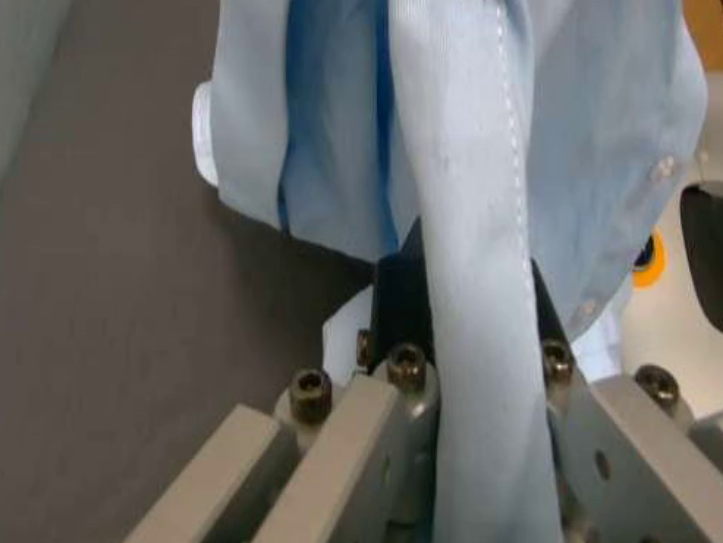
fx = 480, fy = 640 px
What's the z-distance of pixel [487, 146] from the camera? Roughly is fine. Write numbers in words. ten centimetres
Find the depth of pixel [74, 495]. Roughly is fine. Write numbers in words. forty centimetres
How far is pixel [522, 338] from me, looking through this camera? Roughly is fine. Write numbers in words. ten centimetres
How far from the camera would you say pixel [119, 517] is? Roughly is fine. Write numbers in words. thirty-nine centimetres
